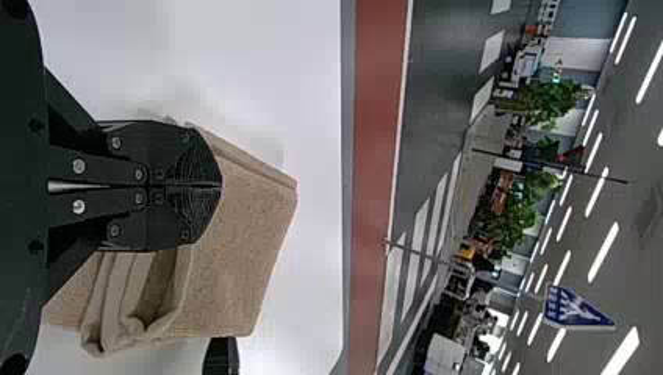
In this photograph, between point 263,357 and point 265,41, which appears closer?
point 265,41

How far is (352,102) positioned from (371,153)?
2.088 ft

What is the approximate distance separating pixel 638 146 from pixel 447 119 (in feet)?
12.097

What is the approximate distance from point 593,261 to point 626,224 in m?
1.331

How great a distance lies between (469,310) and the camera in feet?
29.625

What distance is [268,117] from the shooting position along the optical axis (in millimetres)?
395

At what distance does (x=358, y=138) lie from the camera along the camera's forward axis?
8.585ft

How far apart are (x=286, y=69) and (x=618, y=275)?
6341 mm

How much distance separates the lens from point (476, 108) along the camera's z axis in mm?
6512

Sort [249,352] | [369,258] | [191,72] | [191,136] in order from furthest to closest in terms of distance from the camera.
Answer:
[369,258] > [249,352] > [191,72] > [191,136]

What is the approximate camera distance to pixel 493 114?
8.027m

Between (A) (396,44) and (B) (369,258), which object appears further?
(B) (369,258)

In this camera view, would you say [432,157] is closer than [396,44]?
No

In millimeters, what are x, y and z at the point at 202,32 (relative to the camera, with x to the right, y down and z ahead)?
(-114, -136, 296)

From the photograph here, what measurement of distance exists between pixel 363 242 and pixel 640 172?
5.080m

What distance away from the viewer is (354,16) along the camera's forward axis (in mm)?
2099

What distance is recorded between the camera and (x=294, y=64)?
1.341 ft

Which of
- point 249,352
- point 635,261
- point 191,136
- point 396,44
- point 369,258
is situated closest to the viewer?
point 191,136

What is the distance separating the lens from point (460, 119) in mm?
5584

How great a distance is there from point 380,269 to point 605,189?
5.824 m

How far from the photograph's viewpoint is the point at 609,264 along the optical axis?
5389 millimetres

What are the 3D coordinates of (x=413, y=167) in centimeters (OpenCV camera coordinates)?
(97.6, -21.6, 404.1)

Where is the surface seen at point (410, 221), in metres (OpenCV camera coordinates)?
(1.062, 0.472, 4.568)
